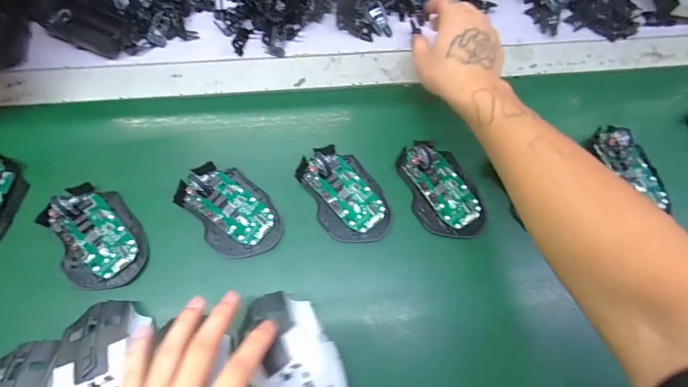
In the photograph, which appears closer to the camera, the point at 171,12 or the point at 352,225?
the point at 352,225

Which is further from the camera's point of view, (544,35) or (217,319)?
(544,35)

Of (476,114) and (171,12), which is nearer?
(476,114)

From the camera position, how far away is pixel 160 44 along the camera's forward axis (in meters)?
0.437

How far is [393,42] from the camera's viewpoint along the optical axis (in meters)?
0.452

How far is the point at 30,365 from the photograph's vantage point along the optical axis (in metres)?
0.280

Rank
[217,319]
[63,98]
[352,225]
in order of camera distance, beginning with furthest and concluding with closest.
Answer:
[63,98] > [352,225] > [217,319]

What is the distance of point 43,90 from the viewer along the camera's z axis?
16.06 inches

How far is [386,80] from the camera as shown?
0.431 meters

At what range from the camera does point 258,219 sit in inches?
13.76

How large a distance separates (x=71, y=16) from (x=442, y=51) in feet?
1.529

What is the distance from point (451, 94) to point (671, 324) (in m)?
0.227

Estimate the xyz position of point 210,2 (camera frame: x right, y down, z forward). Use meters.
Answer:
(-0.181, -0.258, 0.461)

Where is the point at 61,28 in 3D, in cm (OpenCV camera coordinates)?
(-35.6, -20.8, 43.1)

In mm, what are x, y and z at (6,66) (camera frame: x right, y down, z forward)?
(-402, -152, 408)

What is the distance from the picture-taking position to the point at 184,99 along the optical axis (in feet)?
1.343

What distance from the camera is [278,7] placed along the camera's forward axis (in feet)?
1.499

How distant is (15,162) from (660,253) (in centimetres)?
56.8

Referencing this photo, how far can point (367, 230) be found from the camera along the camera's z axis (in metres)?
0.348

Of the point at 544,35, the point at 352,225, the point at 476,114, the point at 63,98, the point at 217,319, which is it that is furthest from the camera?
the point at 544,35

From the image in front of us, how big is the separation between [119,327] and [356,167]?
266 mm

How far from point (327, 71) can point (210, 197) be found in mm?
212

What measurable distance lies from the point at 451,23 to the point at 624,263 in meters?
0.250
